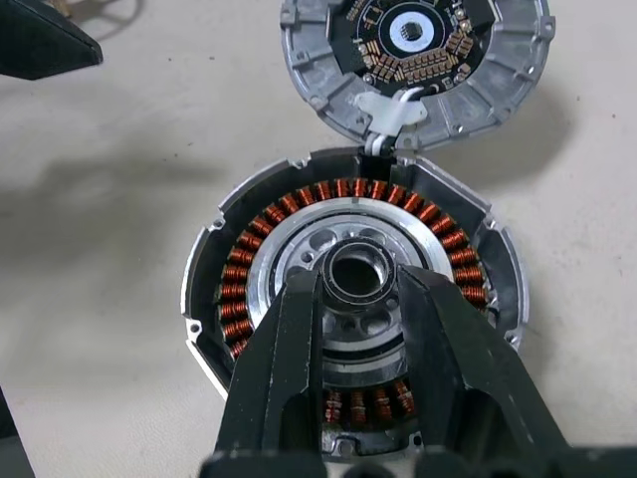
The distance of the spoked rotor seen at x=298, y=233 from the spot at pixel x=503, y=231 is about 6 centimeters.
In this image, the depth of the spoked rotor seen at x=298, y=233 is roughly 12 centimeters.
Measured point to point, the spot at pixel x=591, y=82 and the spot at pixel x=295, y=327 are 18 centimeters apart.
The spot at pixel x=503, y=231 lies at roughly 11 centimeters from the camera.
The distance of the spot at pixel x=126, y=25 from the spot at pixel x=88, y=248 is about 16 centimeters.
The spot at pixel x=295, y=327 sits 7 centimeters from the camera.
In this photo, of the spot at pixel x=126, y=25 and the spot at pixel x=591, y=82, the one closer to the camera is the spot at pixel x=591, y=82.
